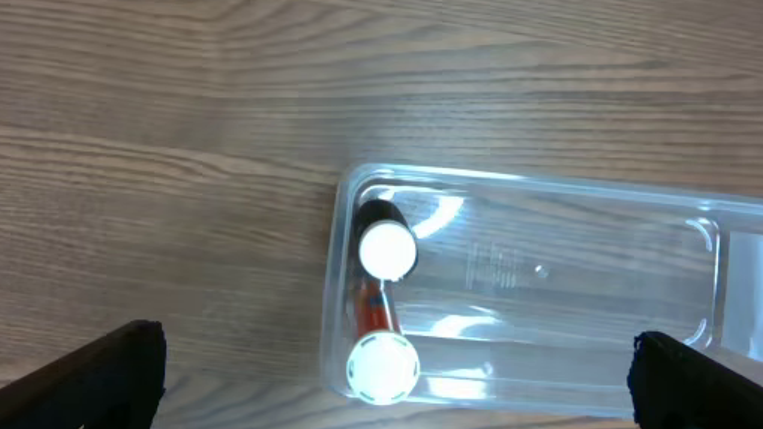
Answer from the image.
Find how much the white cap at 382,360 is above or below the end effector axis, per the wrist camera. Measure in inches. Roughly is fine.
down by 3 inches
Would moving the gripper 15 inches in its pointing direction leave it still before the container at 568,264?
no
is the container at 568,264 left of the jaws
no
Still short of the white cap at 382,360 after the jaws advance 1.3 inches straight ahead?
yes
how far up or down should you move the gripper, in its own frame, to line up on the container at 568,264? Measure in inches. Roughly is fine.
down by 6 inches
